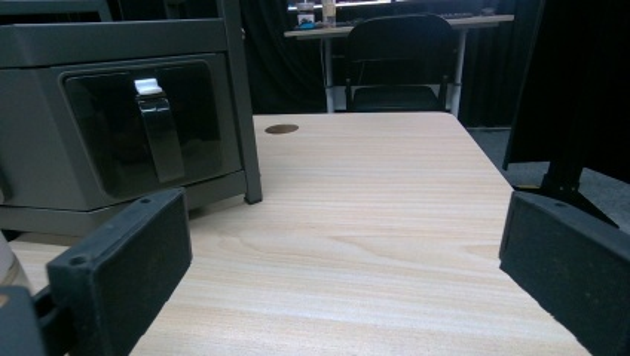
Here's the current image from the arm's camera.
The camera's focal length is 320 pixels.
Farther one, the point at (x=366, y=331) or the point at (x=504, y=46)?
the point at (x=504, y=46)

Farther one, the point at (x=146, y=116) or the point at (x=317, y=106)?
the point at (x=317, y=106)

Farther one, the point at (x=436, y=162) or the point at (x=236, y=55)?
the point at (x=436, y=162)

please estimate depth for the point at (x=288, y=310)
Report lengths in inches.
8.7 in

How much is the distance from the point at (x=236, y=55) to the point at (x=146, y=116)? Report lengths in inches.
4.2 in

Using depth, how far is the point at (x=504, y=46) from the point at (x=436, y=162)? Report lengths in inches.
83.6 in

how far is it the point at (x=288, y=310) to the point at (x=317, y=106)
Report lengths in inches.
89.8 in

